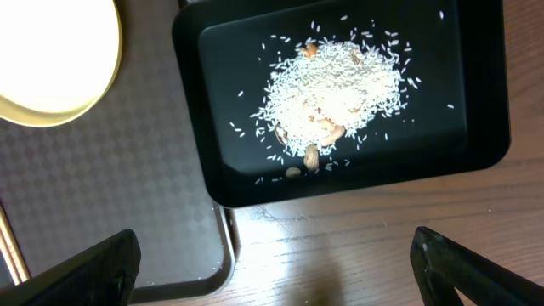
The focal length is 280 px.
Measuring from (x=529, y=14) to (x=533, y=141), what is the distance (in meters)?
0.118

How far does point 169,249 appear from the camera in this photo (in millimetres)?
318

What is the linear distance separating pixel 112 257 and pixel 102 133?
10.30 inches

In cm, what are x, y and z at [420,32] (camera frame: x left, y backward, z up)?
(-14.2, -25.8, 11.3)

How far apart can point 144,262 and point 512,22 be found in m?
0.454

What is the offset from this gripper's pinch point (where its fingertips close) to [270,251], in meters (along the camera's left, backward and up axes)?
(-0.002, -0.215, -0.077)

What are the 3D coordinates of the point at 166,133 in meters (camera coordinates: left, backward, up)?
(0.111, -0.295, 0.020)

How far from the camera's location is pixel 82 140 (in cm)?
30.4

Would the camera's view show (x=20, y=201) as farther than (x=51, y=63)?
Yes

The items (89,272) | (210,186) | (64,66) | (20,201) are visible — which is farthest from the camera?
(20,201)

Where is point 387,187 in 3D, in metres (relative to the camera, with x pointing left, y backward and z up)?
(-0.123, -0.287, -0.037)

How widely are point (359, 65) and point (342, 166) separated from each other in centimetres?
10.1

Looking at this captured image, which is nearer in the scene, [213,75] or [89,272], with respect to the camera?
[89,272]

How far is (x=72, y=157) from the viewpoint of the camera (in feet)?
1.010

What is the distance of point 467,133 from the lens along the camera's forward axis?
270 mm

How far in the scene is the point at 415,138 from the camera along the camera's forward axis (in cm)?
27.6

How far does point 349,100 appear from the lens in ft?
0.890

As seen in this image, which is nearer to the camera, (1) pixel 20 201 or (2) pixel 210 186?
(2) pixel 210 186

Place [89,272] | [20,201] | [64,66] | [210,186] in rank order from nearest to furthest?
[89,272] < [210,186] < [64,66] < [20,201]

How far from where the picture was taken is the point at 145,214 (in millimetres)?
312

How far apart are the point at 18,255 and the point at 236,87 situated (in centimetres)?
33.6

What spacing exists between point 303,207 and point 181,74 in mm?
183

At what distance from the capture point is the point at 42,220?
1.063 ft

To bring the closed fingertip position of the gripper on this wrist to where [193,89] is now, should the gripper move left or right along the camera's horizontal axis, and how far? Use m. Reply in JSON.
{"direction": "left", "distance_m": 0.074}

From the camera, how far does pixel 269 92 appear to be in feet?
0.912

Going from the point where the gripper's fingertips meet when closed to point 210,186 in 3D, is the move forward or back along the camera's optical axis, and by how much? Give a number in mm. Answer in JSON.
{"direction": "forward", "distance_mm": 173}

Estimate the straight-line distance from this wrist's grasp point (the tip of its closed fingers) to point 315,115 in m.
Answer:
0.200
